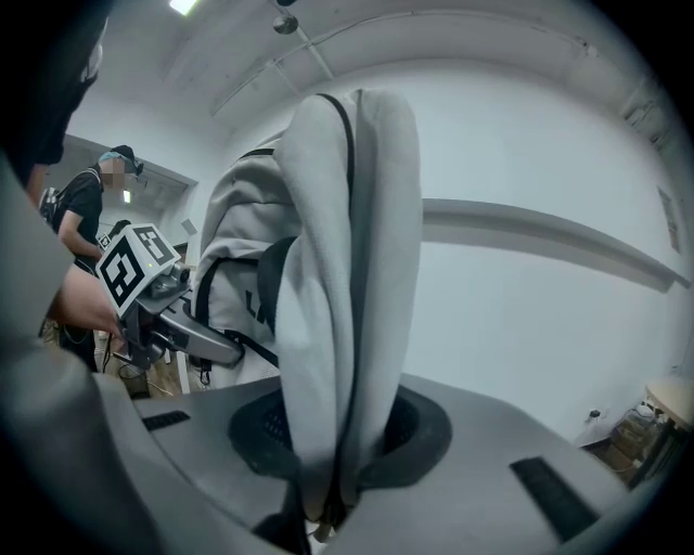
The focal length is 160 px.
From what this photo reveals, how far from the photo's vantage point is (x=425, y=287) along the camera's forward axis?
29.16 inches

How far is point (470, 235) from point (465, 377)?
0.675 meters

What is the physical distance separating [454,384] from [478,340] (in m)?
0.239

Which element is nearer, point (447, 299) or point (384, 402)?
point (384, 402)

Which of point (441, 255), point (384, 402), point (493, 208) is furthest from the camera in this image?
point (441, 255)

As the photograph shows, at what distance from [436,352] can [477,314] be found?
261mm

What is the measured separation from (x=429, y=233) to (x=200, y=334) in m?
0.876

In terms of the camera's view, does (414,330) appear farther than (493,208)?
Yes

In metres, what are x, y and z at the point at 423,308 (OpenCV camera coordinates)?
(0.361, 0.152, 0.736)

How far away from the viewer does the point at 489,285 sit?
23.91 inches

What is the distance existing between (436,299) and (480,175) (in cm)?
59.4

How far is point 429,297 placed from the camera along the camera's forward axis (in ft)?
2.391

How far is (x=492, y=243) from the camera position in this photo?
61.0 centimetres

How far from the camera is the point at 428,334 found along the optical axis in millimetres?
711

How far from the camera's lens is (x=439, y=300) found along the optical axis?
0.706 metres

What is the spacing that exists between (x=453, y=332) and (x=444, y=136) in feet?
3.102

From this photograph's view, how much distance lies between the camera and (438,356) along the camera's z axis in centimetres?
67.8

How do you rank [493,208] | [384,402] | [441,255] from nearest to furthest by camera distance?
1. [384,402]
2. [493,208]
3. [441,255]

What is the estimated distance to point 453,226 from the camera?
27.48 inches

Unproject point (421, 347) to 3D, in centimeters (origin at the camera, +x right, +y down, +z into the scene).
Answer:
(35.5, 34.3, 72.0)

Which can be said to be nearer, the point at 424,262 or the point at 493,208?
the point at 493,208

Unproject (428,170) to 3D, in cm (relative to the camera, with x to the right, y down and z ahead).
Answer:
(35.8, -47.0, 60.8)

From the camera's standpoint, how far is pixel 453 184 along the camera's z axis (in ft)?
1.849
